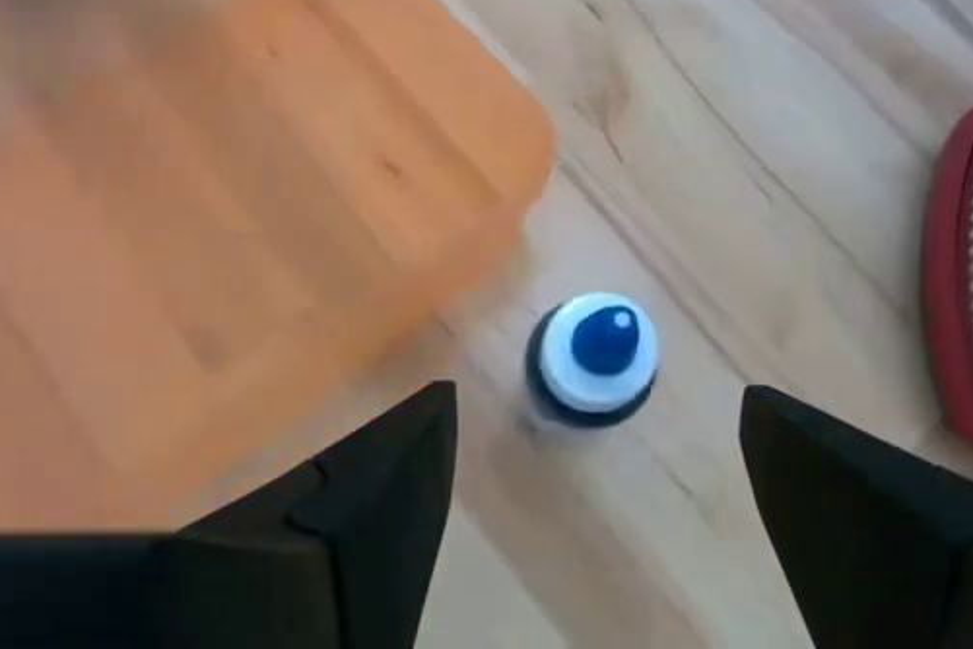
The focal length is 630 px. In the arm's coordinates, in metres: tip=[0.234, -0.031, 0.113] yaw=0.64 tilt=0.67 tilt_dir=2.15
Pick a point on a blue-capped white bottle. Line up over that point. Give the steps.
Blue-capped white bottle: at (595, 356)
Spot straight below the gripper: (553, 458)
Error right in the picture: about 0.004 m
Error up in the picture: about 0.017 m
Picture right, in the arm's axes = (cos(yaw), sin(yaw)) = (cos(0.64), sin(0.64)) = (0.802, 0.597)
Picture up, in the arm's axes = (-sin(yaw), cos(yaw)) = (-0.597, 0.802)
Move = error right * picture right + error up * picture up = 0.004 * (0.802, 0.597) + 0.017 * (-0.597, 0.802) = (-0.007, 0.016) m
New position = tip + move = (0.234, -0.031) + (-0.007, 0.016) = (0.227, -0.015) m
Length of the move = sqrt((-0.007)^2 + 0.016^2) = 0.017 m
Lined up before moving (within 0.02 m)? 0.017 < 0.02, so yes
